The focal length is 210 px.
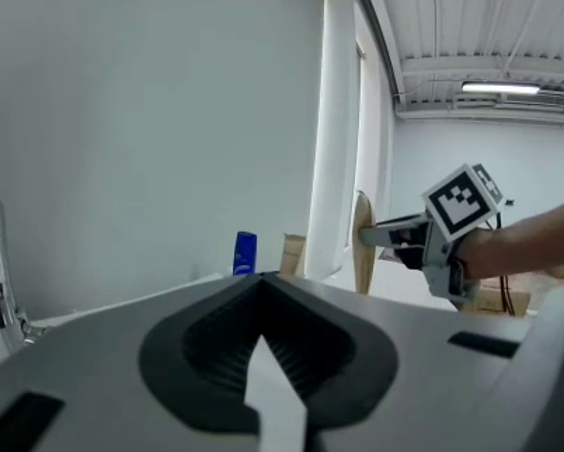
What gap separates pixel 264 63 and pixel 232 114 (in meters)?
0.30

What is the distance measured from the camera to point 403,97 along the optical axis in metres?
3.25

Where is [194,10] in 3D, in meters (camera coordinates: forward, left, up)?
(0.373, 0.243, 0.607)

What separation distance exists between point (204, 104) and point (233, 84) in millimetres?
152

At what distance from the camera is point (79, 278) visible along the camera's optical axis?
35.1cm

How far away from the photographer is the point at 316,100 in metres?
1.12

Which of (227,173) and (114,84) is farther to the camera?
(227,173)

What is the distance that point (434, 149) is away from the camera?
350.7 cm

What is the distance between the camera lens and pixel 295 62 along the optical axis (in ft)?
2.82

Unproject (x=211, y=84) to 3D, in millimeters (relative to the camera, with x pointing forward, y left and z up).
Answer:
(513, 209, 416)

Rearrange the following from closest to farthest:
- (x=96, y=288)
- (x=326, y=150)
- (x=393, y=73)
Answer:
(x=96, y=288) → (x=326, y=150) → (x=393, y=73)

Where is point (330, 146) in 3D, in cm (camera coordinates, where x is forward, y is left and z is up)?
(121.2, -30.3, 47.0)

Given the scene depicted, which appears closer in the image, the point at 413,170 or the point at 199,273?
the point at 199,273

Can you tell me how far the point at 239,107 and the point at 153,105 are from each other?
314 millimetres

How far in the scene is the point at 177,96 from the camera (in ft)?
1.44

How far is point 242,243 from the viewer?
0.49 m

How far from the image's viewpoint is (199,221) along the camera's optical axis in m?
0.61

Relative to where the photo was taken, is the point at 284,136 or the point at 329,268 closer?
the point at 284,136

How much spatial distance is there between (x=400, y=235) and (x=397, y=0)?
2.58 m

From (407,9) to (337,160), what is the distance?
2050 mm

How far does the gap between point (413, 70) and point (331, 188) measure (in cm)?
269.4

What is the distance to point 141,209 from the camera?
44.8cm

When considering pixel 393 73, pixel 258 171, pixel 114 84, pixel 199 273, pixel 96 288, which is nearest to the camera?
pixel 114 84
